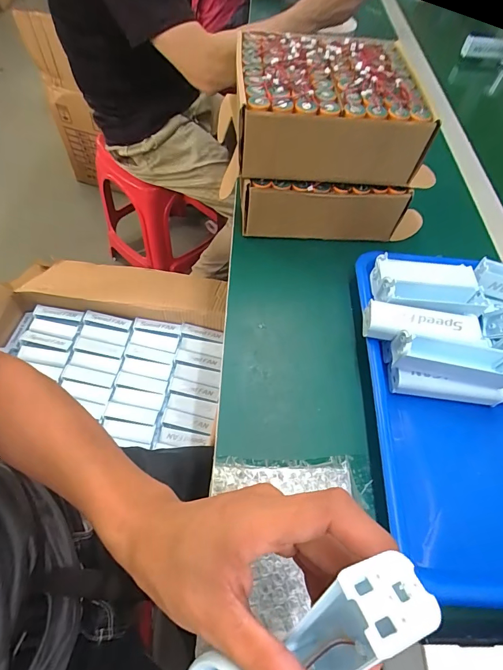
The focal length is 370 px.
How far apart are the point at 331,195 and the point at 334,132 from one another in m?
0.072

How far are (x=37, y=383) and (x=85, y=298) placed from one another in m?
0.509

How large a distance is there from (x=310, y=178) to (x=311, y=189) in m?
0.012

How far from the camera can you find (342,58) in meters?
0.391

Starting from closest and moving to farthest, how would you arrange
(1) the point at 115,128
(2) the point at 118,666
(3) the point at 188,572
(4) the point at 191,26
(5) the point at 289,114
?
1. (3) the point at 188,572
2. (5) the point at 289,114
3. (2) the point at 118,666
4. (4) the point at 191,26
5. (1) the point at 115,128

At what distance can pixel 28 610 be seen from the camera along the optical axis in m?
0.329

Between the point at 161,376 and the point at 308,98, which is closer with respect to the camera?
the point at 308,98

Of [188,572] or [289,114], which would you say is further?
[289,114]

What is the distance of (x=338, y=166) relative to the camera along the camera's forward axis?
379 mm

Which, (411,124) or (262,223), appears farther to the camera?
(262,223)

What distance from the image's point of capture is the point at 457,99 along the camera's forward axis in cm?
117.0

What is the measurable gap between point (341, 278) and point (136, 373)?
0.494 metres

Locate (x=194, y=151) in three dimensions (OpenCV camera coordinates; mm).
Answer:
(-136, -435, 866)

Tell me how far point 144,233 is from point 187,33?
744 millimetres

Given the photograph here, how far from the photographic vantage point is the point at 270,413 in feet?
1.139

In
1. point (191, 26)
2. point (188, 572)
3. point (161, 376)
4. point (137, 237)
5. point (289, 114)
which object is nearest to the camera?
point (188, 572)

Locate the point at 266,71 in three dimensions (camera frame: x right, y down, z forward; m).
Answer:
(0.015, -0.263, 0.366)

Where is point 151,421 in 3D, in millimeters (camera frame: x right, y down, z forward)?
(-191, 165, 697)

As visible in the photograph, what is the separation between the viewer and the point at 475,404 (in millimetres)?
351

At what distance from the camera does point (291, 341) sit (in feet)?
1.276

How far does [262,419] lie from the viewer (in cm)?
34.2

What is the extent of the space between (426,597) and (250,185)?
1.236ft

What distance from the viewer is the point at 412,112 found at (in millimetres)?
352
